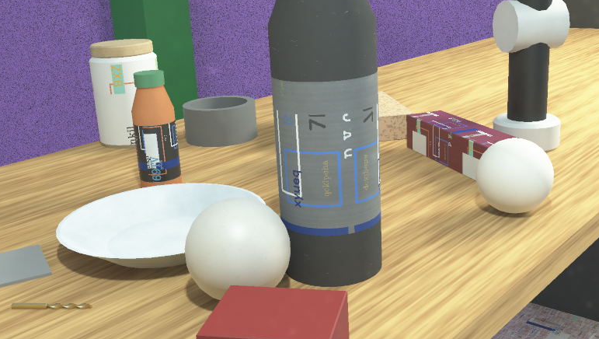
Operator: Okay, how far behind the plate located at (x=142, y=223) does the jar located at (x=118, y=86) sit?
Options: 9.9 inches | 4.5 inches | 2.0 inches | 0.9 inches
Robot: 9.9 inches
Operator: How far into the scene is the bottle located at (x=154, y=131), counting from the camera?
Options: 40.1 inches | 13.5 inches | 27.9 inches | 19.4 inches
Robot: 27.9 inches
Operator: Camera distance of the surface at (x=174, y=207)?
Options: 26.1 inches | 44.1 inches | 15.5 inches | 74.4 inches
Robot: 26.1 inches
